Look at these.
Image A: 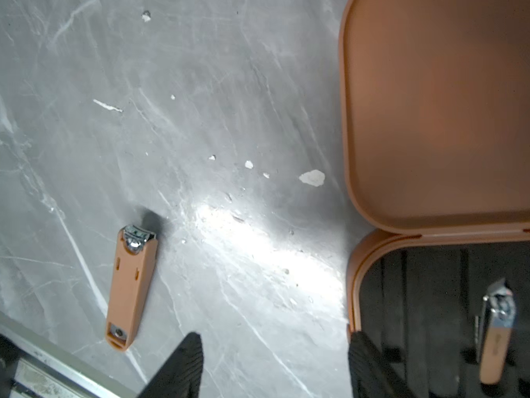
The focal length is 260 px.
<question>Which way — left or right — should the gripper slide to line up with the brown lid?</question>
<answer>right</answer>
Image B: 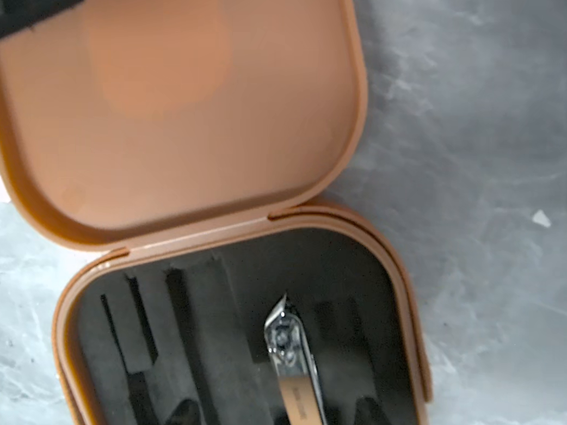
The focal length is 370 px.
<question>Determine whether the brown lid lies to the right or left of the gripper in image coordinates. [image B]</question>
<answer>left</answer>
